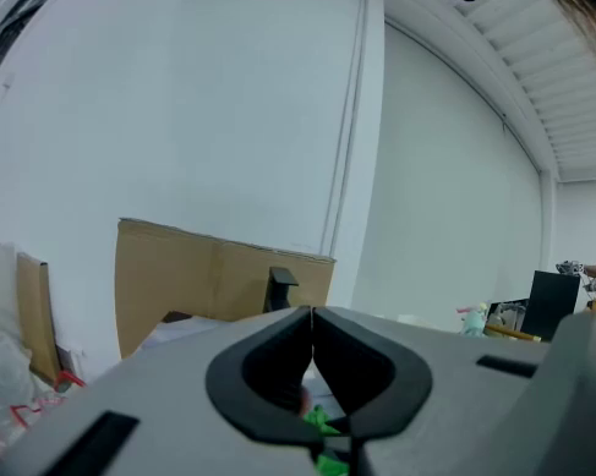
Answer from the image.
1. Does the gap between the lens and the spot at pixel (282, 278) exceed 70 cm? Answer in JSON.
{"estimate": false}
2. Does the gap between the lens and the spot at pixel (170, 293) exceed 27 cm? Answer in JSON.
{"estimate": true}
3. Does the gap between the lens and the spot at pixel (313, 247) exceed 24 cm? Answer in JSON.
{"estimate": true}
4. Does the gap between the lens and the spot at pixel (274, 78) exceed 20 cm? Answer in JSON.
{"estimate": true}
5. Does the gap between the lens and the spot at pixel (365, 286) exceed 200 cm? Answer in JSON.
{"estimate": false}
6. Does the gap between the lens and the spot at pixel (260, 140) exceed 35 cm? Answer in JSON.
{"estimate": true}
